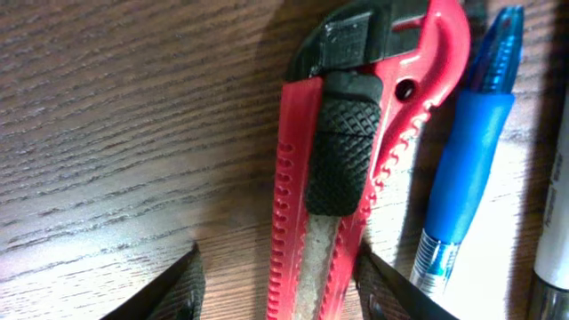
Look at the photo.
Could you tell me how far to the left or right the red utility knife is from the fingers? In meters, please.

Right 0.010 m.

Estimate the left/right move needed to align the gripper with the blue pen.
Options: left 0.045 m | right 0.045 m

right 0.045 m

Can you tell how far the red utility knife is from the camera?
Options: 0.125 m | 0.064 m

0.064 m

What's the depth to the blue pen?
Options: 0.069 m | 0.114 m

0.069 m

